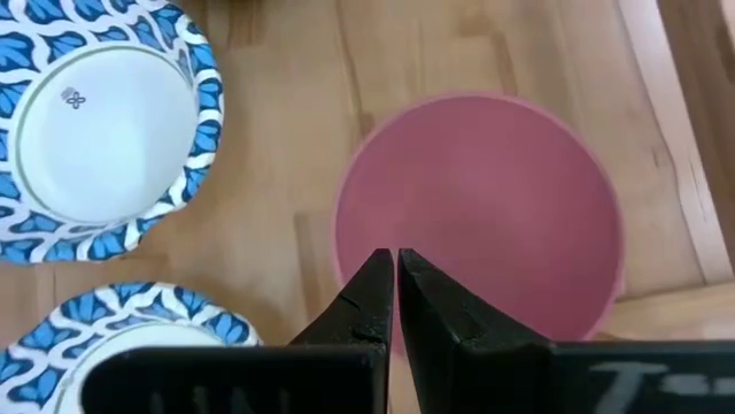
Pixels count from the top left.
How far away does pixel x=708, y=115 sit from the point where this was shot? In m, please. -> 0.109 m.
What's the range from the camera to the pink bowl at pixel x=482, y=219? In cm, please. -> 25.1 cm.
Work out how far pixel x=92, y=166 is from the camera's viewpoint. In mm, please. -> 262 mm.
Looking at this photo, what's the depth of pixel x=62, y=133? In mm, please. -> 265 mm.
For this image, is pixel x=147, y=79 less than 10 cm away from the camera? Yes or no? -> No.
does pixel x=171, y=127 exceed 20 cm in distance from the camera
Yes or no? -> Yes.
